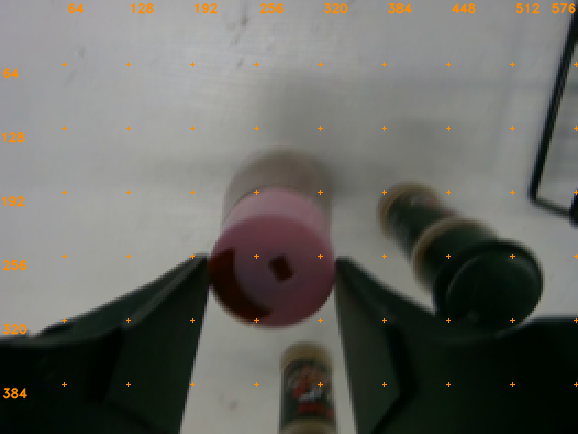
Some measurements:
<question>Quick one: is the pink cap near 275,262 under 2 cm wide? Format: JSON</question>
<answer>{"value": false}</answer>
